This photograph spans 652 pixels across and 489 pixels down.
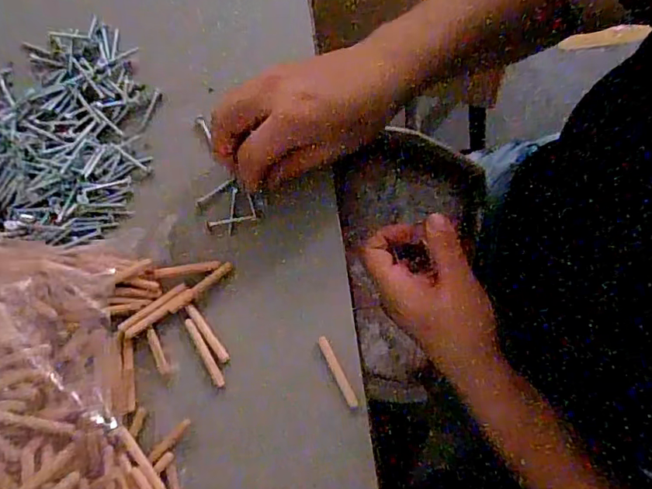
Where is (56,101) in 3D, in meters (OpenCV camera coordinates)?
(-0.200, -0.107, 0.386)

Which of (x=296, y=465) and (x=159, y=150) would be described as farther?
(x=159, y=150)

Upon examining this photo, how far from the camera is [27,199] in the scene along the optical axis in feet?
1.178

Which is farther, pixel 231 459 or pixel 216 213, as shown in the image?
pixel 216 213

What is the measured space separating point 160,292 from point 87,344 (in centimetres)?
5.3

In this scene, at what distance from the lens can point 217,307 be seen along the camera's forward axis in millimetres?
344

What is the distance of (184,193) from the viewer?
0.365 metres

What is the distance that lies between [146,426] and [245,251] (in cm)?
12.7

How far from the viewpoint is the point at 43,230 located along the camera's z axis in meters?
0.352

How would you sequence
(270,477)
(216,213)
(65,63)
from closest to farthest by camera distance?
(270,477) < (216,213) < (65,63)

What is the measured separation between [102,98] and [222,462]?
0.275m

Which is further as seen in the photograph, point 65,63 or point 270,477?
point 65,63

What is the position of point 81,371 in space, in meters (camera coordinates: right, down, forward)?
(-0.150, 0.078, 0.317)

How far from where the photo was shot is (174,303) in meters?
0.342

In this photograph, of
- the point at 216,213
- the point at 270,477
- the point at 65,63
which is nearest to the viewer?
the point at 270,477

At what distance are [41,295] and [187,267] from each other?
0.088 m

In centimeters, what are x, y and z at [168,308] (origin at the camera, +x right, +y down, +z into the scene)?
(-10.4, 4.2, 34.0)

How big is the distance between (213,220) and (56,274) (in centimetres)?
10.4

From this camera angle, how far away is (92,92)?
390 millimetres

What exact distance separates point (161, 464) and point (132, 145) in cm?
22.1

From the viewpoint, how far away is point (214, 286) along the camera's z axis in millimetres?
347

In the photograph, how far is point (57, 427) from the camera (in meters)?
0.290

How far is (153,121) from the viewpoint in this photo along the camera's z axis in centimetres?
38.3
